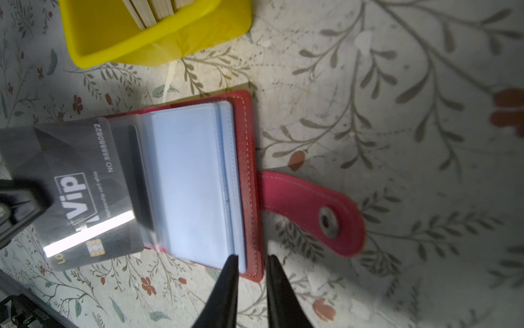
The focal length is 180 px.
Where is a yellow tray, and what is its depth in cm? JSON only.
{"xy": [127, 48], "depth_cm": 7.7}
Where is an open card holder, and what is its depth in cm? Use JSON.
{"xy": [247, 158], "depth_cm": 9.7}
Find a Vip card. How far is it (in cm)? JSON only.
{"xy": [85, 193], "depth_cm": 10.7}
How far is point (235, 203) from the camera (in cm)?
10.1
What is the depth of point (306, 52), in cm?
8.6
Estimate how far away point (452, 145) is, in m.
0.07
